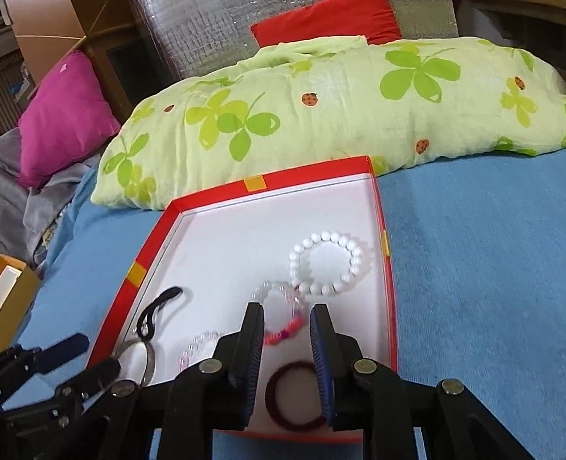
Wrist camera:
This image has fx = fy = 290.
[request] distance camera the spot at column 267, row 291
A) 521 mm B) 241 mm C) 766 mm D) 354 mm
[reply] B)
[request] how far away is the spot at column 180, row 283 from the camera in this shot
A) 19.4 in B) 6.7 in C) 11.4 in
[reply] C)
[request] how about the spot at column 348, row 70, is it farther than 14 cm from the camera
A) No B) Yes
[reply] B)
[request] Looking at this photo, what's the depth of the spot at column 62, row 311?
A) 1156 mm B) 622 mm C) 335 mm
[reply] C)
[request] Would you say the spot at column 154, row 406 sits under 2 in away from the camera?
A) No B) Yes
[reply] A)
